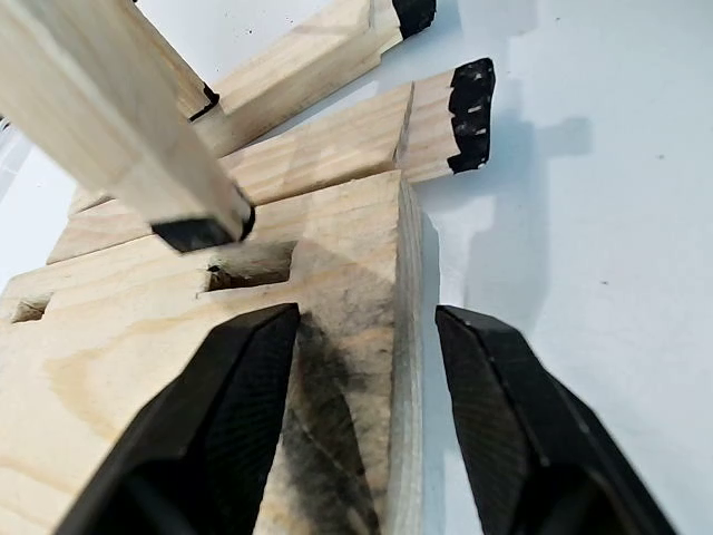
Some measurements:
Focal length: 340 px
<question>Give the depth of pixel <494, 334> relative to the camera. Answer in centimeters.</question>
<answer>7 centimeters</answer>
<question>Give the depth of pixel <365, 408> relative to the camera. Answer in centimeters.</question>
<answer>8 centimeters</answer>
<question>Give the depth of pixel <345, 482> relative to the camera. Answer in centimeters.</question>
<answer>8 centimeters</answer>
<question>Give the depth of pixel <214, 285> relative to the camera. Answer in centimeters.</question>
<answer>12 centimeters</answer>
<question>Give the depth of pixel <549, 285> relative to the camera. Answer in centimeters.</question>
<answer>12 centimeters</answer>
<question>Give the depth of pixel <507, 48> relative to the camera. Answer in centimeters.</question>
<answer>17 centimeters</answer>
